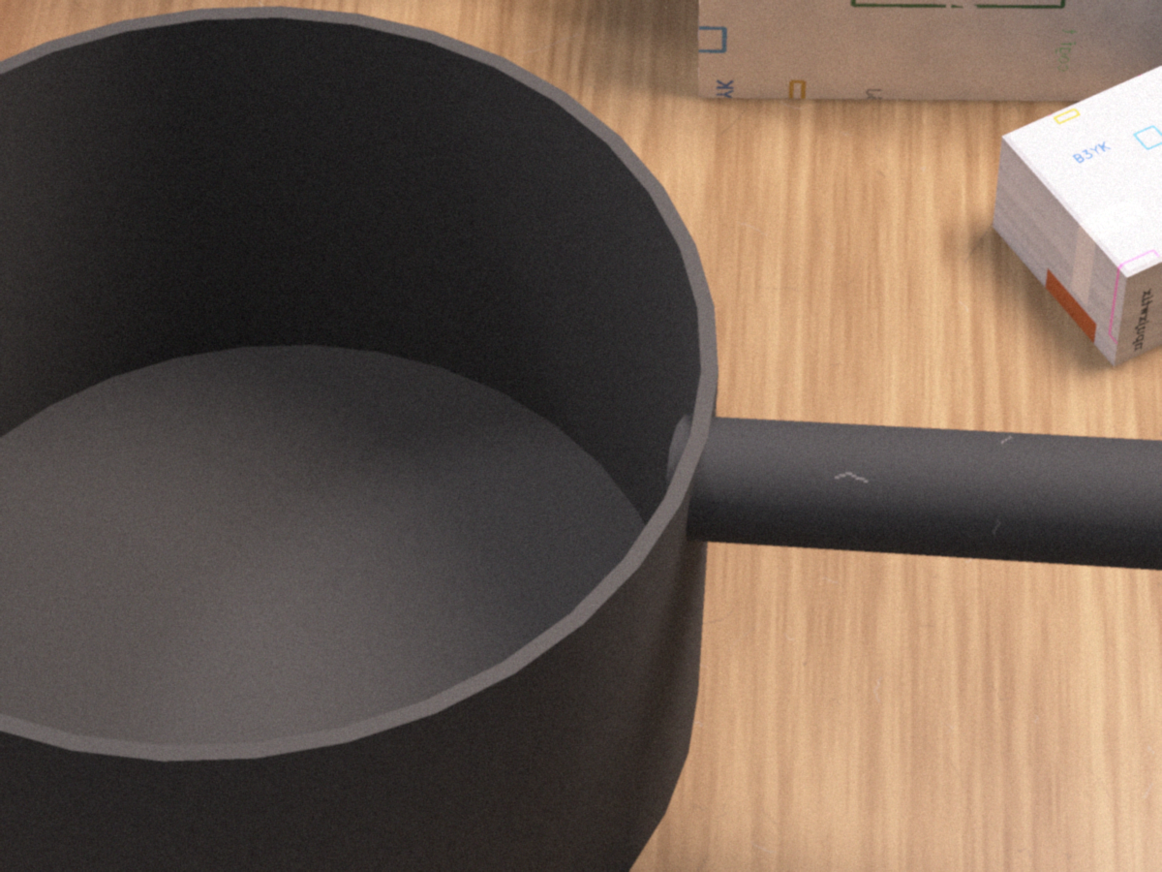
If I'm looking through this camera, how far away is the spot at pixel (111, 31)? I need it in inches. Answer in a sentence.
The picture puts the spot at pixel (111, 31) at a depth of 28 inches.
If I'm looking through this camera, how far away is the spot at pixel (1154, 156)? I need it in inches. Answer in a sentence.
The picture puts the spot at pixel (1154, 156) at a depth of 31 inches.
If I'm looking through this camera, how far away is the spot at pixel (574, 375)? I need it in inches. Answer in a sentence.
The picture puts the spot at pixel (574, 375) at a depth of 29 inches.
If I'm looking through this camera, how far away is the spot at pixel (412, 326)? I need it in inches. Answer in a sentence.
The picture puts the spot at pixel (412, 326) at a depth of 30 inches.
If I'm looking through this camera, how far away is the spot at pixel (781, 439)? I need it in inches. Answer in a sentence.
The picture puts the spot at pixel (781, 439) at a depth of 25 inches.
If I'm looking through this camera, how far away is the spot at pixel (138, 789)? I need it in inches. Answer in a sentence.
The picture puts the spot at pixel (138, 789) at a depth of 24 inches.
Give me the depth of the spot at pixel (1099, 283). I need it in inches. Answer in a sentence.
The camera sees the spot at pixel (1099, 283) at a depth of 30 inches.
